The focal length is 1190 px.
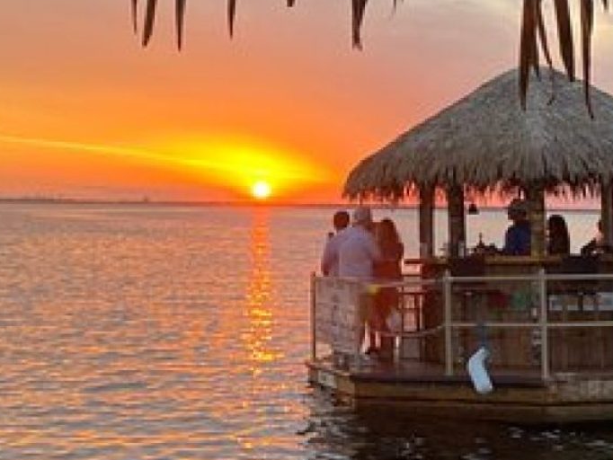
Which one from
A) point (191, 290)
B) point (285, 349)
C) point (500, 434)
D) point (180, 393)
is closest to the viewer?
point (500, 434)

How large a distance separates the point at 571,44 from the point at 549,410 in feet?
34.9

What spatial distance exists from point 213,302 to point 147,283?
1170cm

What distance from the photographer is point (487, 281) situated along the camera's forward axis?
12195mm

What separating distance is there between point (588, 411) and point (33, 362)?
41.0 ft

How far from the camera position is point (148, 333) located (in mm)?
27989

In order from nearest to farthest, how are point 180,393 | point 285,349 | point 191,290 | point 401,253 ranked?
point 401,253
point 180,393
point 285,349
point 191,290

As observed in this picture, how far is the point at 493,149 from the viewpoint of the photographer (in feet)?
41.5

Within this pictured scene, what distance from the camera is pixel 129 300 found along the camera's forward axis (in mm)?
40589

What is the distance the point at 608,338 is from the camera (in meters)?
12.4

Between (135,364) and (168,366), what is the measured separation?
0.71 m

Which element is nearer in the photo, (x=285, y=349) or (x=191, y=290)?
(x=285, y=349)

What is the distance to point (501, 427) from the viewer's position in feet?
38.9

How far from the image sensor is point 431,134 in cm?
1365

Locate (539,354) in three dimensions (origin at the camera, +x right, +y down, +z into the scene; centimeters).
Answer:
(239, 128, 1222)

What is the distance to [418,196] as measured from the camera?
1433cm

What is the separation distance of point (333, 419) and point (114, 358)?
9788 millimetres

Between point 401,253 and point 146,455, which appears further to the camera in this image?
point 401,253

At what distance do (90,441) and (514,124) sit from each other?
5739 mm

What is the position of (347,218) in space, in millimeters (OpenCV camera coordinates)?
(501, -138, 14626)

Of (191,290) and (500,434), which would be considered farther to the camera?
(191,290)

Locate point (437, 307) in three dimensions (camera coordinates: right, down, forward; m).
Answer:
(1.44, 0.85, 13.10)

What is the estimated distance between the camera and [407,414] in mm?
12334
